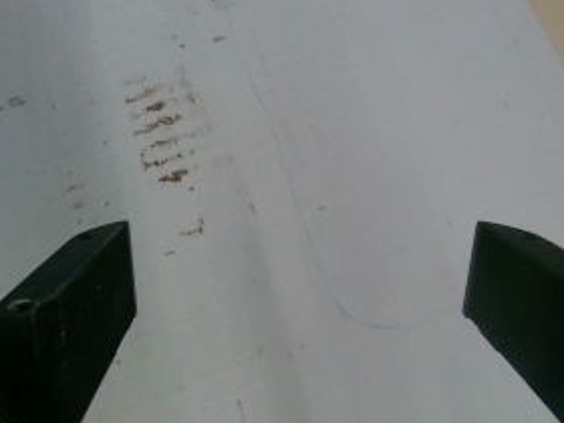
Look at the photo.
Question: Could you check which is nearer to the camera, pixel x=111, y=218 or pixel x=49, y=307?
Answer: Pixel x=49, y=307.

Question: How far from the camera would you say pixel x=345, y=190 is (cm)?
Answer: Roughly 25.6 cm.

Question: Say how far pixel x=428, y=293 is from pixel x=111, y=218. Report lengths in cm.
Answer: Roughly 17.8 cm.

Question: If I'm looking through this camera, how far away is pixel x=381, y=379 (cm)?
Answer: Roughly 22.8 cm.

Question: What distance separates pixel x=379, y=375 from the camera (cm)?
Answer: Roughly 22.9 cm.

Question: Please give distance of pixel x=379, y=375 from pixel x=49, y=307. Report lengths in cm.
Answer: Roughly 19.8 cm.

Question: How far off is pixel x=168, y=168 from whoever took this picture (cm)?
Answer: Roughly 24.6 cm.

